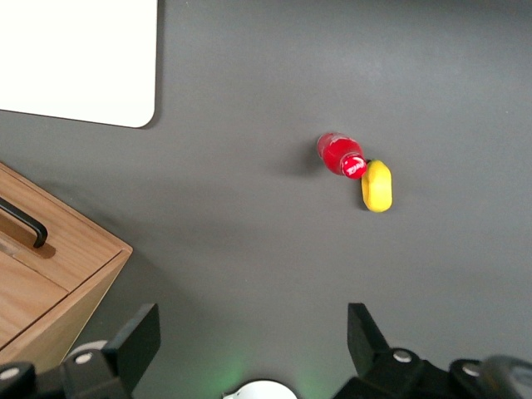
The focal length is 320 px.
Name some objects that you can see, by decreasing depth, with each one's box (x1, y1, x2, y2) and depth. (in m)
1. white board: [0, 0, 157, 127]; 0.500 m
2. yellow mango: [362, 160, 392, 213]; 0.495 m
3. wooden drawer cabinet: [0, 164, 132, 372]; 0.414 m
4. red bottle: [317, 132, 367, 180]; 0.384 m

